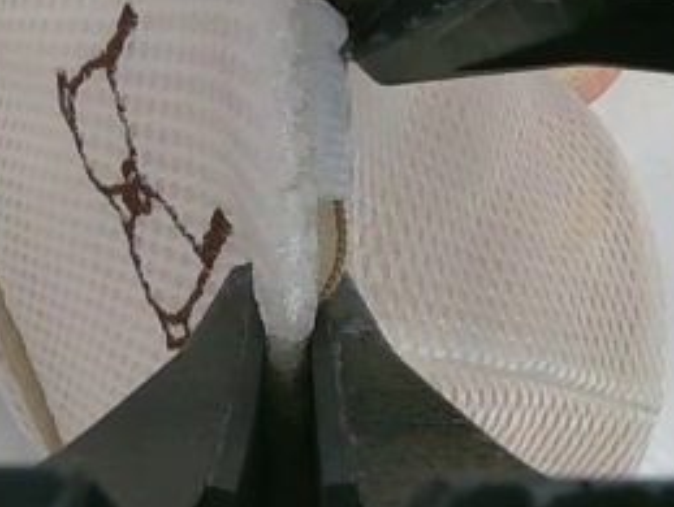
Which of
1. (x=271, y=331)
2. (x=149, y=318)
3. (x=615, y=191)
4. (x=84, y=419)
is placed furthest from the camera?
(x=615, y=191)

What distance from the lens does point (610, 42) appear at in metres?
0.12

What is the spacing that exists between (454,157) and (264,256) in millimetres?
81

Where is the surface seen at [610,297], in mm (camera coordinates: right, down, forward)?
(62, 10, 235)

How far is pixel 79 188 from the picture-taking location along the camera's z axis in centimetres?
18.8

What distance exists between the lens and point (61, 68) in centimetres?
18.6

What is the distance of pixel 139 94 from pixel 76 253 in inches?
1.87

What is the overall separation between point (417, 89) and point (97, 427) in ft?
0.37

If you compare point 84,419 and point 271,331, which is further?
point 84,419

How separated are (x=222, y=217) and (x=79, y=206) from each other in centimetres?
6.0

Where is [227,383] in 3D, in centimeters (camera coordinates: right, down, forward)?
(-1.1, 1.2, 10.0)

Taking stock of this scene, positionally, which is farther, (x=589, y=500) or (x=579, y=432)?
(x=579, y=432)

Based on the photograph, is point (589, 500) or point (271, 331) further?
point (271, 331)

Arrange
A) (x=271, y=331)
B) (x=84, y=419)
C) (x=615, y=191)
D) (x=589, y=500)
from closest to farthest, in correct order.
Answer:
(x=589, y=500) < (x=271, y=331) < (x=84, y=419) < (x=615, y=191)

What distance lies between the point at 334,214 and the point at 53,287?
0.11 m

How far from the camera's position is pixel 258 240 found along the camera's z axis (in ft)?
0.41

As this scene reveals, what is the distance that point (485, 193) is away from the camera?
203 mm

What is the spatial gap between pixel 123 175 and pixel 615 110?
0.923 feet

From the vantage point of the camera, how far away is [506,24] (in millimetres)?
119

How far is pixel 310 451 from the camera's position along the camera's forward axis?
116 mm

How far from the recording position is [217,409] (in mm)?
94

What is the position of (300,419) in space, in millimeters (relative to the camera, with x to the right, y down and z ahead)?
(-4, 18, 115)

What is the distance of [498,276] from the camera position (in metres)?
0.20
